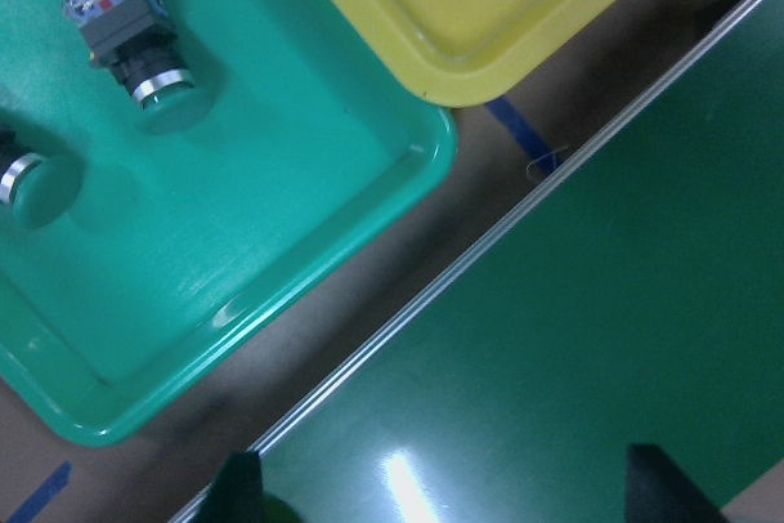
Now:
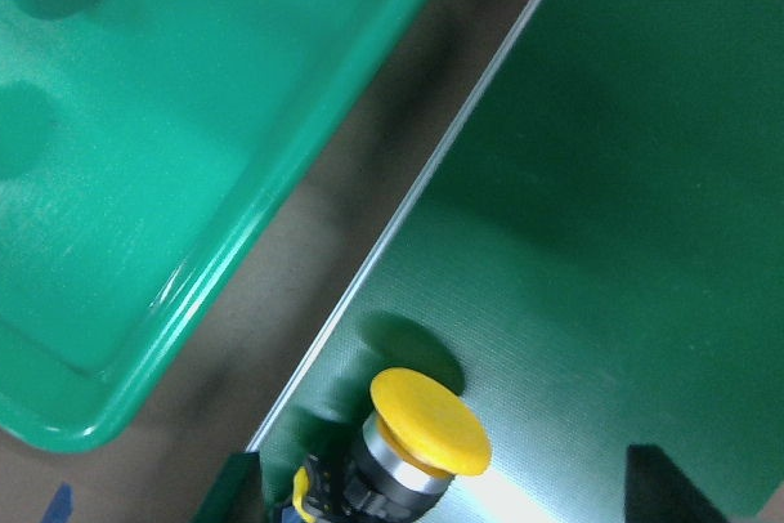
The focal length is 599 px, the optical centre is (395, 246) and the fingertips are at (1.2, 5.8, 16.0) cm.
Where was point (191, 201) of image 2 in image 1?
[221, 280]
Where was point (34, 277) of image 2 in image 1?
[90, 306]
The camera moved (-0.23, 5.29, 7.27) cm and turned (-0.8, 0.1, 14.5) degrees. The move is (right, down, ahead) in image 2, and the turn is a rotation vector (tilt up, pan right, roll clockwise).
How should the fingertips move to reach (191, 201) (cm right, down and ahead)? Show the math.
Same point in image 1: (221, 280)
Lens distortion: small
Corrected for the turn = (221, 280) rotated by (0.8, -0.1, -14.5) degrees = (233, 314)
Parallax in y = 314 − 201 = 113 px
Pixels from centre = 314 − 246 = 68 px
Depth = (focal length × move down − pixels from centre × move ahead) / parallax = (599 × 5.29 − 68 × 7.27) / 113 = (3168.71 − 494.36) / 113 = 2674.35 / 113 = 23.7 cm
Right of the camera = (x − centre x) × depth / focal length = (191 − 395) × 23.7 / 599 = -8.1 cm
Down from the camera = (y − centre y) × depth / focal length = (201 − 246) × 23.7 / 599 = -1.8 cm
From the fingertips = (right, down, depth) − fingertips = (-8.1, -1.8, 23.7) − (1.2, 5.8, 16.0) = (-9.3, -7.6, 7.7) cm
Would the fingertips close on that exact spot? no
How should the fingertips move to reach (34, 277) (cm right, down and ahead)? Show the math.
Same point in image 1: (90, 306)
Lens distortion: small
Corrected for the turn = (90, 306) rotated by (0.8, -0.1, -14.5) degrees = (113, 372)
Parallax in y = 372 − 277 = 95 px
Pixels from centre = 372 − 246 = 126 px
Depth = (focal length × move down − pixels from centre × move ahead) / parallax = (599 × 5.29 − 126 × 7.27) / 95 = (3168.71 − 916.02) / 95 = 2252.69 / 95 = 23.7 cm
Right of the camera = (x − centre x) × depth / focal length = (34 − 395) × 23.7 / 599 = -14.3 cm
Down from the camera = (y − centre y) × depth / focal length = (277 − 246) × 23.7 / 599 = 1.2 cm
From the fingertips = (right, down, depth) − fingertips = (-14.3, 1.2, 23.7) − (1.2, 5.8, 16.0) = (-15.5, -4.6, 7.7) cm
Would the fingertips close on that exact spot? no
